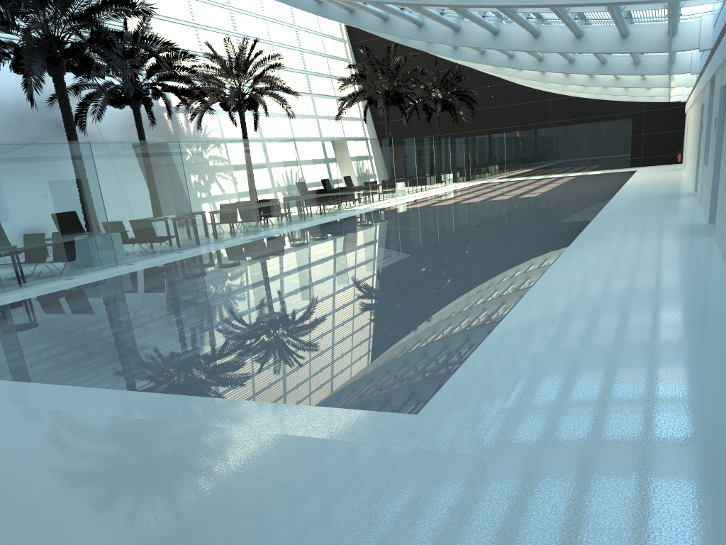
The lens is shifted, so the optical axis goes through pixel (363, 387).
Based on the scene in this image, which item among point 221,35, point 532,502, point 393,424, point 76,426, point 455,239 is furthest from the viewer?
point 221,35

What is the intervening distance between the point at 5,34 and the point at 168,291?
48.4 ft

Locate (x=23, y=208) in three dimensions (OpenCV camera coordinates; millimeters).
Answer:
(-6517, -3435, 11850)

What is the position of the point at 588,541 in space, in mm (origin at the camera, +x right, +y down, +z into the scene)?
(961, 653, 2632)

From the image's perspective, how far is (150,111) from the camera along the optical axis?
852 inches

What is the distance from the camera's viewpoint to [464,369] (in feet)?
16.5

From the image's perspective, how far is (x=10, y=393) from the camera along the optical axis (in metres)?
5.58

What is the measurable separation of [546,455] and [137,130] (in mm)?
20526

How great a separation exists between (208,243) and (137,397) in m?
12.5

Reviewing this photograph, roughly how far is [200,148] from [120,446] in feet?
46.2

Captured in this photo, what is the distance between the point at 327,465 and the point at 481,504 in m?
0.97

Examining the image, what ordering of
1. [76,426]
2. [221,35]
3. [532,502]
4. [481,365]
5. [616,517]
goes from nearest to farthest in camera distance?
[616,517] → [532,502] → [76,426] → [481,365] → [221,35]

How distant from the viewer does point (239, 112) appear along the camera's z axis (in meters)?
24.7

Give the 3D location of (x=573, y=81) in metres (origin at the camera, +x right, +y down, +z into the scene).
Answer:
(8.45, -12.30, 24.83)

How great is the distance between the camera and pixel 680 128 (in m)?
34.5

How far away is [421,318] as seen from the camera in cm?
679

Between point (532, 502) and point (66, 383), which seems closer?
point (532, 502)

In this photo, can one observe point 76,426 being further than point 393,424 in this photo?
Yes

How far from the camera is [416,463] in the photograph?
347 centimetres

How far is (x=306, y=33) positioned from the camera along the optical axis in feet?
116

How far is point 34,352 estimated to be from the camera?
7.06 meters

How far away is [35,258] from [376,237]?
736 centimetres

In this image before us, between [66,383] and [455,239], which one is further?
[455,239]
